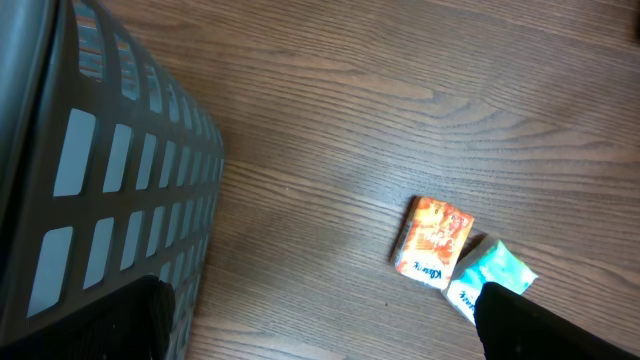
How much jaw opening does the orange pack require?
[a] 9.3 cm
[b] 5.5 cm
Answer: b
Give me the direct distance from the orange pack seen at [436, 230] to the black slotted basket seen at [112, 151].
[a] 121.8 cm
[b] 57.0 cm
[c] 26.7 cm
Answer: c
